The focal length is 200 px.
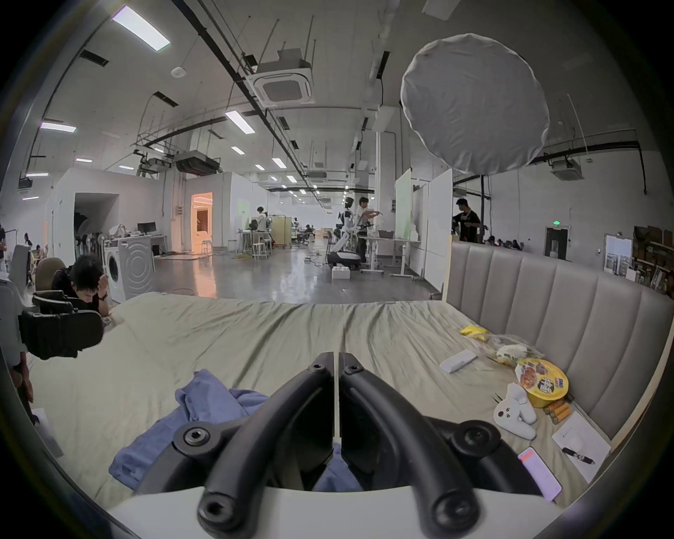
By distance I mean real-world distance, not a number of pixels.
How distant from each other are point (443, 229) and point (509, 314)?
2.29 meters

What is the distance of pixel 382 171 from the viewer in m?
5.44

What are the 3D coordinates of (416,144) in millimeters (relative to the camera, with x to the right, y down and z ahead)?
(2720, -4340, 5650)

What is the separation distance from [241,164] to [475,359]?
8618 millimetres

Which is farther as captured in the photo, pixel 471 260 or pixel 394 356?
pixel 471 260

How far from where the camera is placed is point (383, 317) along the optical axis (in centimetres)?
86.3

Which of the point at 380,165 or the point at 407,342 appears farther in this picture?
the point at 380,165

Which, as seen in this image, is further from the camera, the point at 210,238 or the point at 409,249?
the point at 210,238

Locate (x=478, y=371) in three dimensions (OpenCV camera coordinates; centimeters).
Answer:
(42.5, 30.5, 45.0)

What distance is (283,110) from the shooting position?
16.417ft

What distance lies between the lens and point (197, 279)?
130.79 inches

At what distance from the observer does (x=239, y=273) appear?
3.83 m

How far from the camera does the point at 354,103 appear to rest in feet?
15.18

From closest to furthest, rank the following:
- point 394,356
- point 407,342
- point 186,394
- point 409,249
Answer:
point 186,394
point 394,356
point 407,342
point 409,249

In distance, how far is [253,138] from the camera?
5.68 meters

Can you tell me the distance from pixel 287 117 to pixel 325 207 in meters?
3.56

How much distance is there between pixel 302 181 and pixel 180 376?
771.8 cm

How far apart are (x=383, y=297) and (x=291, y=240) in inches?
198.41

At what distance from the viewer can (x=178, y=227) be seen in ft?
18.86

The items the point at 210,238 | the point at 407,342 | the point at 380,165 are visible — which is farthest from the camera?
the point at 210,238

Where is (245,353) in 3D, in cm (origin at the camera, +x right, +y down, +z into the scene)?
(-28.8, 26.3, 55.3)

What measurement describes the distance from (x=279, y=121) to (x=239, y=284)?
19.442 ft

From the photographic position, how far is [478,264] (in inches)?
29.23
